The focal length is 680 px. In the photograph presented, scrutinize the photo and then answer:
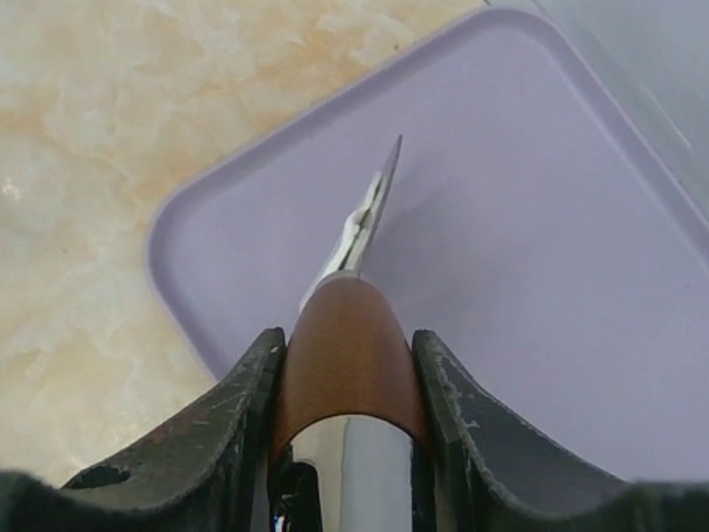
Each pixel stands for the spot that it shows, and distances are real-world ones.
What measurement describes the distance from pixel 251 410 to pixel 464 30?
26.2cm

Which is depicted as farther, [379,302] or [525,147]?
[525,147]

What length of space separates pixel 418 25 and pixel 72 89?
0.161 m

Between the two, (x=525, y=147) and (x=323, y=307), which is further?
(x=525, y=147)

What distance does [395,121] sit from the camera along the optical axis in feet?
1.009

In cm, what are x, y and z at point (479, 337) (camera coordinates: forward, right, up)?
(29.4, 5.5, -3.1)

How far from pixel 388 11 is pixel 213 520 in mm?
299

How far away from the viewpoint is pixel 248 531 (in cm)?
7.7

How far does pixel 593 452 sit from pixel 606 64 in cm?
18.7

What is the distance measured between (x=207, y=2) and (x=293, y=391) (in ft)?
0.829

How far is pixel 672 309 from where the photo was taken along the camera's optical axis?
30.5cm

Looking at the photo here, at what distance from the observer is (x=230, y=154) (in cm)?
29.0

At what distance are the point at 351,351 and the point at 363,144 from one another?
19.5cm

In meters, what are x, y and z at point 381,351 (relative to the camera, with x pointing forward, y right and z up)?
(0.123, 0.005, -0.015)

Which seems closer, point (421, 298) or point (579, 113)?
point (421, 298)

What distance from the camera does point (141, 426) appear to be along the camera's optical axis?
27.6cm

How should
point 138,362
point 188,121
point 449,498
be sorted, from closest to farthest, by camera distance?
point 449,498 → point 138,362 → point 188,121

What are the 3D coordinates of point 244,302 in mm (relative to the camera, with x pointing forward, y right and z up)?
(286, -46, -15)

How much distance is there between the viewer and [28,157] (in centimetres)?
29.0

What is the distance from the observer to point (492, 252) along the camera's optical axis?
0.301m

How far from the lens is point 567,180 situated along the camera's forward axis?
0.311 meters

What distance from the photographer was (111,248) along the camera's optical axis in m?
0.287

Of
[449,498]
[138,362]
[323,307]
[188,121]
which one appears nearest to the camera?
[449,498]
